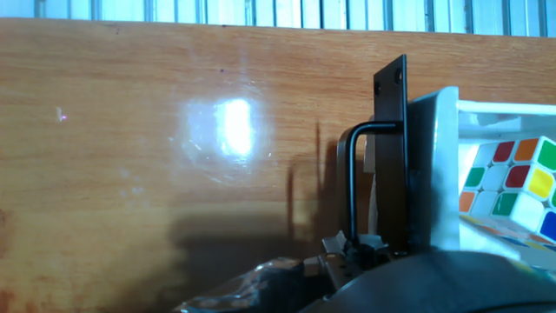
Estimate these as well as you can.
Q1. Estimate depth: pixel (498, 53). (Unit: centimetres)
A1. 41.1

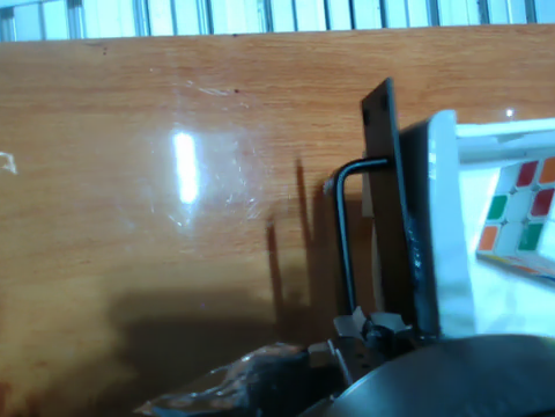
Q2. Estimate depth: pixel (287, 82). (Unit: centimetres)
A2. 39.4

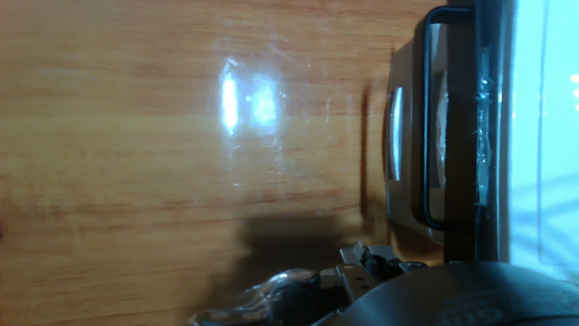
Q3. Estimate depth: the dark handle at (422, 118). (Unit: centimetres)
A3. 24.3

